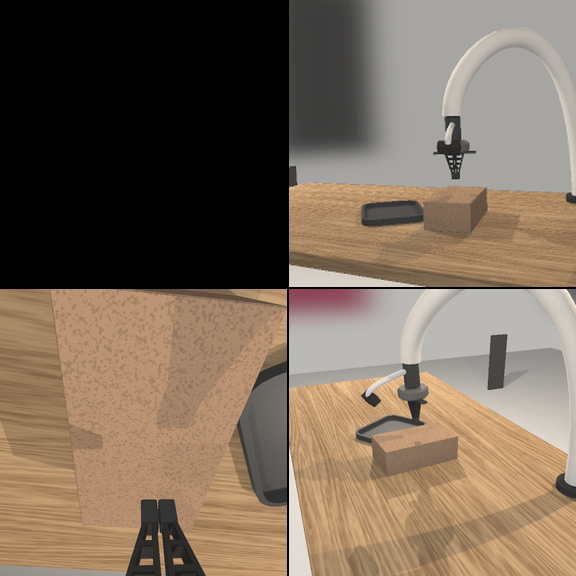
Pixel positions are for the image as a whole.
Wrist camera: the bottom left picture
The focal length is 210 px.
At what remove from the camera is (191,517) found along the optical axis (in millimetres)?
211

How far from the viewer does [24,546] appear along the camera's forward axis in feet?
1.266

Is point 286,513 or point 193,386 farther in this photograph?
point 286,513

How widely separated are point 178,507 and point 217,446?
0.077 m

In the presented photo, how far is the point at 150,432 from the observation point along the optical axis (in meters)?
0.147

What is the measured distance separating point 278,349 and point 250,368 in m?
0.089

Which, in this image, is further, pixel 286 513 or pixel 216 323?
pixel 286 513

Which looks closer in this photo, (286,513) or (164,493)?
(164,493)

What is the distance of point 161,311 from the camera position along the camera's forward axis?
4.08 inches

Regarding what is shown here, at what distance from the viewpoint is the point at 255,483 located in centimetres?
26.0

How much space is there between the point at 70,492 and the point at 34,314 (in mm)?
218

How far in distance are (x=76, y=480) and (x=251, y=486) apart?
23.3cm

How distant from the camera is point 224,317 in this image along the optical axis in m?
0.106

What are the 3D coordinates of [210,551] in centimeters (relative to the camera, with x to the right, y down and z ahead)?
(12.6, 22.4, 40.1)

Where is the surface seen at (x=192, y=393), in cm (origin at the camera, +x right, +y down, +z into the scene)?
(3.0, -2.4, 13.0)

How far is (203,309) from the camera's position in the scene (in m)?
0.103

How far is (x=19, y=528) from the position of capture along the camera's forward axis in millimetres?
348

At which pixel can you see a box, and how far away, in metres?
(155, 392), 0.129 metres
